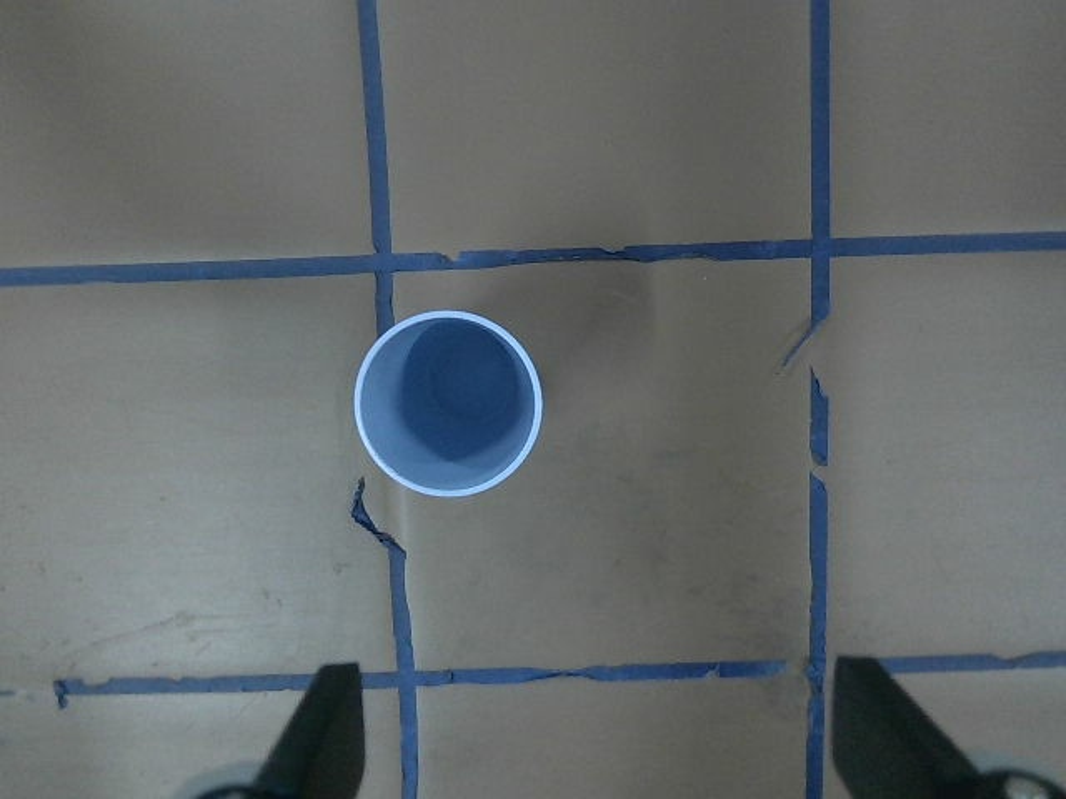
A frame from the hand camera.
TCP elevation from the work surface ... 26.8cm
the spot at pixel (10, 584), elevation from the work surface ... 0.0cm
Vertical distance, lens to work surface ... 41.9cm
